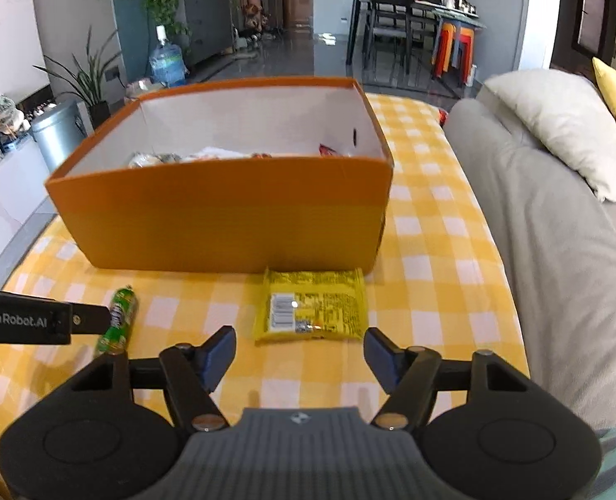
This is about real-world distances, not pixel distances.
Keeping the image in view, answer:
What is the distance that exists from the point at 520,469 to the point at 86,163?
0.38 meters

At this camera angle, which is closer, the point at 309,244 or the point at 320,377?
the point at 320,377

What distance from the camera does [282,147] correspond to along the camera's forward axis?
1.337 feet

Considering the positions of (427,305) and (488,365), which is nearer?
(488,365)

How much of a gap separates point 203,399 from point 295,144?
38.3 cm

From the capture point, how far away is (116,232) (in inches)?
9.40

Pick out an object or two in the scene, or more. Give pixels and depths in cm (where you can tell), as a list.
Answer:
- grey sofa (555, 237): 37.5 cm
- cream pillow (555, 121)
- box (223, 224): 23.2 cm

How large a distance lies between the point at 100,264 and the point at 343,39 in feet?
14.87

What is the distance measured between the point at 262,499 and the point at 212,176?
196mm

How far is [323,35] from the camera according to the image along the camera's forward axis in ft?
12.55

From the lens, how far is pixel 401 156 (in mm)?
427

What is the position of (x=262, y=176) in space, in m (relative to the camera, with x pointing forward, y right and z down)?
(0.201, -0.030, -0.049)

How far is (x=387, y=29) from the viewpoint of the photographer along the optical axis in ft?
7.14

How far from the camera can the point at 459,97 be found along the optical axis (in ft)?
6.62

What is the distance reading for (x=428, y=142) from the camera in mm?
464

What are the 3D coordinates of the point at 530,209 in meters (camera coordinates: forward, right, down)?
(0.437, 0.386, -0.073)

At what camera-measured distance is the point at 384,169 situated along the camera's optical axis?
7.72 inches

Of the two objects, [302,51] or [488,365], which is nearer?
[488,365]
